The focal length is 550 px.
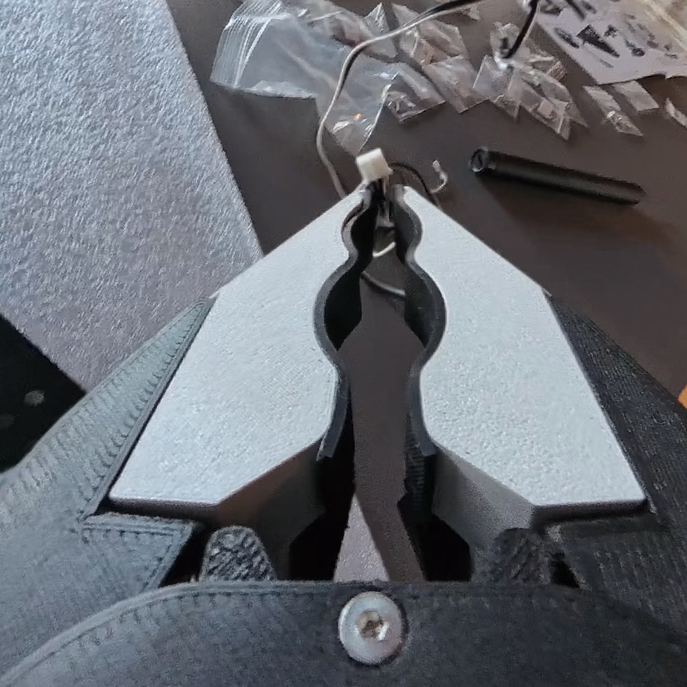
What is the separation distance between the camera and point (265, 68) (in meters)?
0.256

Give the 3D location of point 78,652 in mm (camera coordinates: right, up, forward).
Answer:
(-23, -26, 57)

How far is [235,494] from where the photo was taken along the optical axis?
7.1 cm

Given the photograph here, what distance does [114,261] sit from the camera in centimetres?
18.9

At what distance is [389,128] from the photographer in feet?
0.999

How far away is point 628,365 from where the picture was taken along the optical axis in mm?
81

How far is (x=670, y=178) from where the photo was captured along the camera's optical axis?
17.90 inches

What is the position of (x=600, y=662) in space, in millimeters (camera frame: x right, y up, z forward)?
(23, -27, 52)

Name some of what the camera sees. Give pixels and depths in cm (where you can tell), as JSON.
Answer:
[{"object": "thin black-and-white cable", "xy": [351, 60]}, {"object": "black cylinder", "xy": [558, 179], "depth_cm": 33.7}, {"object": "dark table", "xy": [621, 270], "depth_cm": 33.8}, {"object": "grey foam sheet", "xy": [16, 128], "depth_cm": 19.6}]

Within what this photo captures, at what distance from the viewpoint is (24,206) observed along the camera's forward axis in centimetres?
18.4

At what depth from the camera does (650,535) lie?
63mm
